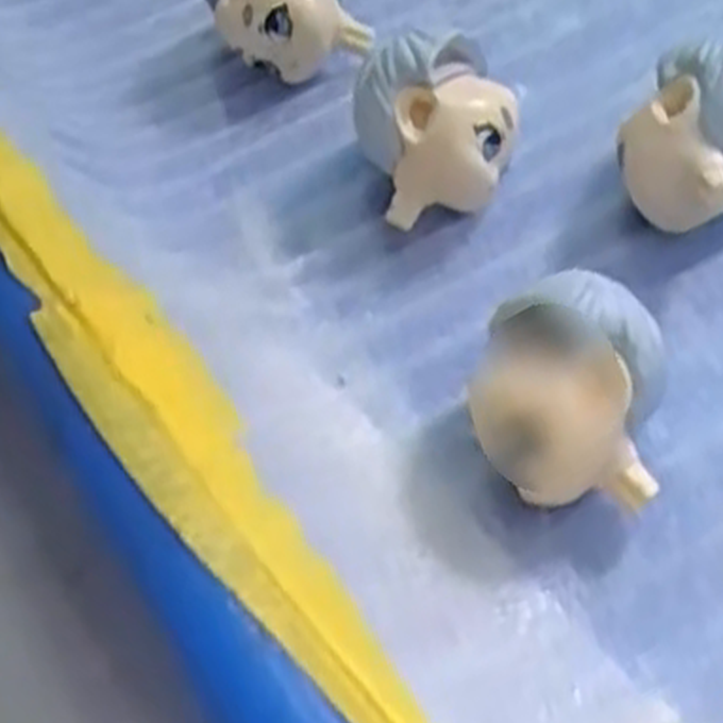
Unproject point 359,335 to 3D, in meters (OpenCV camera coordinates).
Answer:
(0.000, -0.004, 0.180)

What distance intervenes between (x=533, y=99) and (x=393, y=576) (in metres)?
0.094

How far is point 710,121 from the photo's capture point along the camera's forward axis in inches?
6.86

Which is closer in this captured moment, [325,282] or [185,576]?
[185,576]

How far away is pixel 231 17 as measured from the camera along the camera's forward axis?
0.685 feet

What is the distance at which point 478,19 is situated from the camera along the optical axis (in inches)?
8.73

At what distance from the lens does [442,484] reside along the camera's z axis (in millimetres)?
164

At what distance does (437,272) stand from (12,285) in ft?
0.200

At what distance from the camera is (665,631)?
150 mm

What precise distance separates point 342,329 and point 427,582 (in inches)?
1.75

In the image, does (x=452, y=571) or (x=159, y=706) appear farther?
(x=452, y=571)

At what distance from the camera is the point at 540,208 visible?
192 millimetres

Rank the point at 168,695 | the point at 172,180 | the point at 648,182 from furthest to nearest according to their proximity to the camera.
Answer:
1. the point at 172,180
2. the point at 648,182
3. the point at 168,695

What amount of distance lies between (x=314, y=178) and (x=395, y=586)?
0.251 ft

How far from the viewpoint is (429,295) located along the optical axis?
0.184m

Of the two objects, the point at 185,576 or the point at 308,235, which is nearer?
the point at 185,576

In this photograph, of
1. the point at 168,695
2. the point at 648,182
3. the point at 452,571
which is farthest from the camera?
the point at 648,182

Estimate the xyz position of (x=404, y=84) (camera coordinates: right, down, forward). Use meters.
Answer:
(0.006, -0.040, 0.183)

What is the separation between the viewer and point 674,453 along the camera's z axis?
0.163 metres

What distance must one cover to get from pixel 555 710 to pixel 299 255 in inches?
3.15

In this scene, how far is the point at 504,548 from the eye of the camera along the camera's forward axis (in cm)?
15.9

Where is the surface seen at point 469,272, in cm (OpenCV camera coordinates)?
(1.6, -1.3, 18.6)
